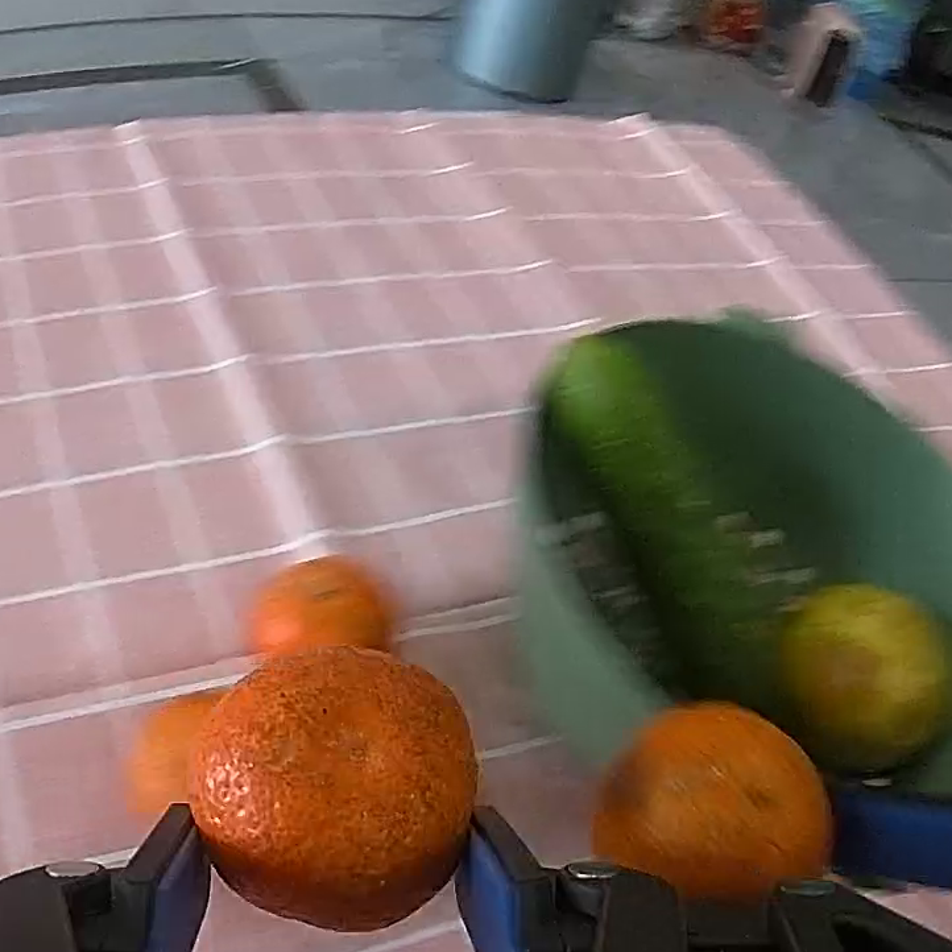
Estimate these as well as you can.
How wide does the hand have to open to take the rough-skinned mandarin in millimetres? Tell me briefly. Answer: About 40 millimeters.
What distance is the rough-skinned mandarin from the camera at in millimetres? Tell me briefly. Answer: 128 millimeters or so.
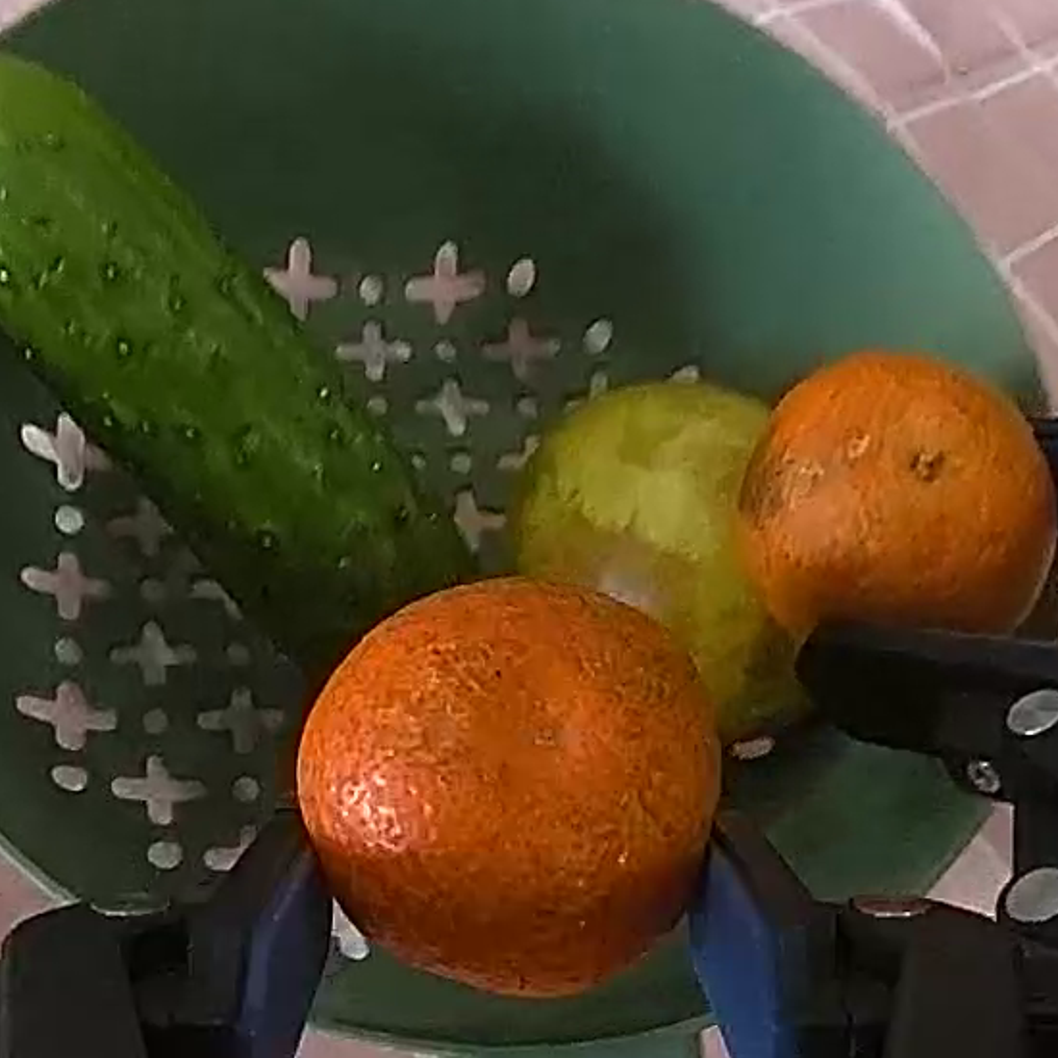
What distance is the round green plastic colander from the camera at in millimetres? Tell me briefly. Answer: 269 millimeters or so.
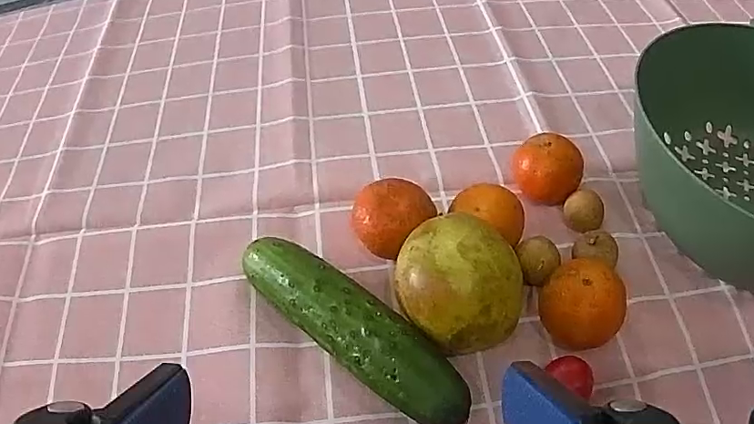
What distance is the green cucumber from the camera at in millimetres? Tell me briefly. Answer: 317 millimeters or so.
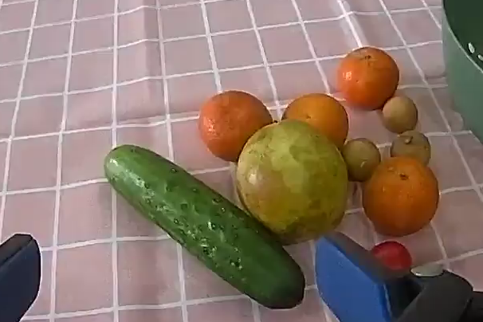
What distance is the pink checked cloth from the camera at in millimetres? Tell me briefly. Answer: 505 millimeters or so.
